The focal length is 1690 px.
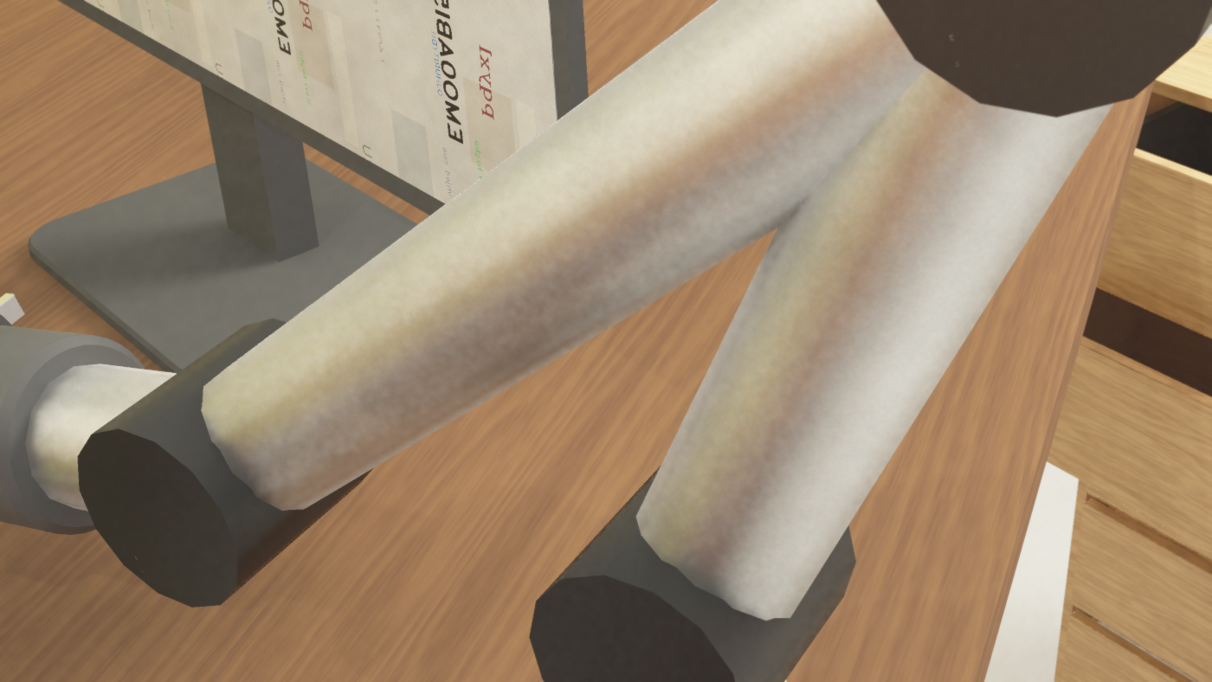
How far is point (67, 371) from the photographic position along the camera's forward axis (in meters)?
0.553

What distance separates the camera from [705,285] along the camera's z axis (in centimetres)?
87.0

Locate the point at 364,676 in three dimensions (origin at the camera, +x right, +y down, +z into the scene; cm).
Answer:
(-9.1, 12.6, 63.4)

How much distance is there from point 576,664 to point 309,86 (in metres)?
0.402

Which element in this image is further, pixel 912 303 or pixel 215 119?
pixel 215 119

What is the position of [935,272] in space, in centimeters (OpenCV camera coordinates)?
(6.7, -1.4, 34.0)

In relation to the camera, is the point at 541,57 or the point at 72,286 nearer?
the point at 541,57

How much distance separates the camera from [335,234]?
91.7cm

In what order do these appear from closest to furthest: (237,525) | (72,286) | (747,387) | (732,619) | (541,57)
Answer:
(747,387) < (732,619) < (237,525) < (541,57) < (72,286)

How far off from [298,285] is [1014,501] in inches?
15.03

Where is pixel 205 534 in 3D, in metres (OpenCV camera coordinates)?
(-0.116, 0.056, 0.488)

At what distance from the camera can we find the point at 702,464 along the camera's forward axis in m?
0.399

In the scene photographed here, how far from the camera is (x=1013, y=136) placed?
31.7 cm

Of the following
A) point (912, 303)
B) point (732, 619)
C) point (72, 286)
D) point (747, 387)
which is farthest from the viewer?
point (72, 286)

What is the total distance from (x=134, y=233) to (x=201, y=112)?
185 mm

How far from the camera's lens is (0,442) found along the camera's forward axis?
53.7 centimetres

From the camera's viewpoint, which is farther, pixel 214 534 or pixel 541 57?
pixel 541 57

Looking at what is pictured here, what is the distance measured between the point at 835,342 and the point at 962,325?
0.027 metres

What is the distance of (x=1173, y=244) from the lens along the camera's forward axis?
4.226 ft

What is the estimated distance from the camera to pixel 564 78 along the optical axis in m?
0.605

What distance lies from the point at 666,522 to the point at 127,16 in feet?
1.956

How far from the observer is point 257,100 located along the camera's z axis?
2.673ft

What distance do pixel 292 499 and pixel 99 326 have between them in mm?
414
